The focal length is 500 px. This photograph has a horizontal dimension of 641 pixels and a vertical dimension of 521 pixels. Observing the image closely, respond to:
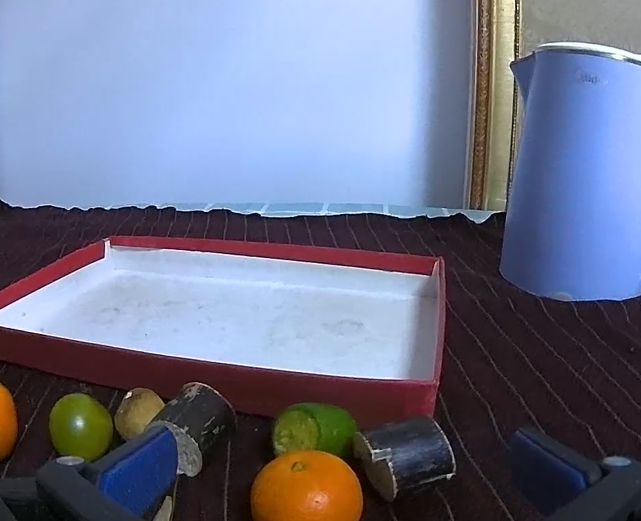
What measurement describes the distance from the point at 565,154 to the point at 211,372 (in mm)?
334

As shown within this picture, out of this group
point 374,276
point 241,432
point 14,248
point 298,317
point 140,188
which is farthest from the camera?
point 140,188

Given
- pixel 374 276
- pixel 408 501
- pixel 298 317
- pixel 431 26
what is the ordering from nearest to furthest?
pixel 408 501 → pixel 298 317 → pixel 374 276 → pixel 431 26

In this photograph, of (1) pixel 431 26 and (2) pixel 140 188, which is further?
(2) pixel 140 188

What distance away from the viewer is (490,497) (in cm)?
19.0

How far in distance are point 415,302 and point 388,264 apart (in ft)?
0.125

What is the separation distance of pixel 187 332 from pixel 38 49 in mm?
1090

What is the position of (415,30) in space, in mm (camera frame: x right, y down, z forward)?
(173, -438, 872)

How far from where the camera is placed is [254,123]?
0.994 metres

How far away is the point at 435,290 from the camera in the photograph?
0.396 meters

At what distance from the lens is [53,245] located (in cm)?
57.2

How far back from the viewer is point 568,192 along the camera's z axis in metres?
0.392

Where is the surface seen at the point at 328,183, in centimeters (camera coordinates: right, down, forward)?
(1.6, -15.3, 100.0)

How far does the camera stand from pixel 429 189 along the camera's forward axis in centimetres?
96.1

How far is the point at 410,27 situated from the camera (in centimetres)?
87.2

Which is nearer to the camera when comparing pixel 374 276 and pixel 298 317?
pixel 298 317

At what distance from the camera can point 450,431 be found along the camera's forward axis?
24.0cm

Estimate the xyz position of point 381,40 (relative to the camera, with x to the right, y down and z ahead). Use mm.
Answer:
(110, -421, 892)

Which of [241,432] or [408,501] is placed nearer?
[408,501]

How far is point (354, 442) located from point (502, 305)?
23.8 cm

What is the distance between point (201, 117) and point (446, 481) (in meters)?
0.952

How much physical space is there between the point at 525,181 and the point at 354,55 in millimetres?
589

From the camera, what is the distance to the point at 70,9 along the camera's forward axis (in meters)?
0.990
